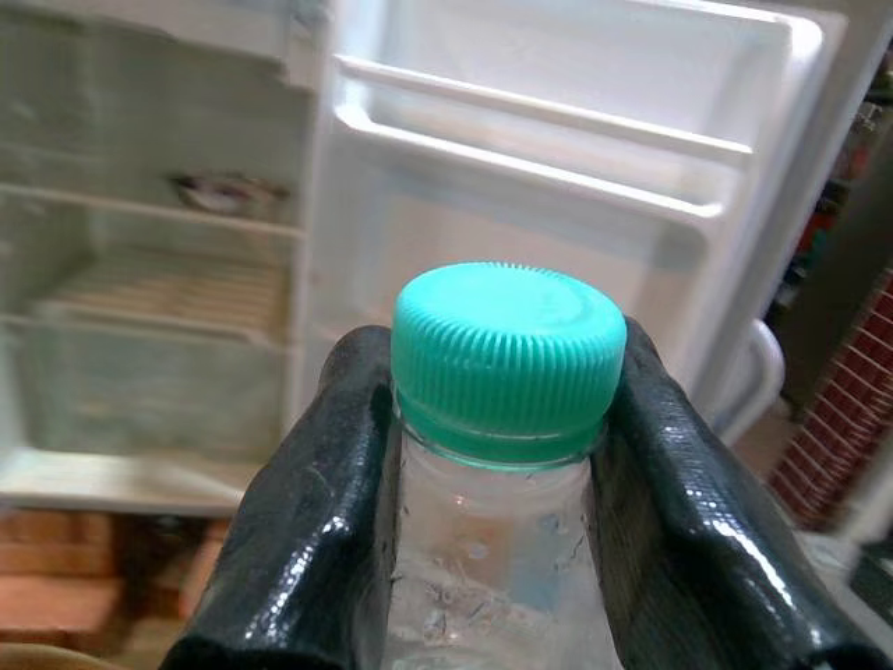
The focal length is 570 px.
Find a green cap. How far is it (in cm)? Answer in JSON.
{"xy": [507, 352], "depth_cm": 6.3}
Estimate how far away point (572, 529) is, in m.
0.081
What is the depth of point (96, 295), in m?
0.806
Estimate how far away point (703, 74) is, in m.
0.429
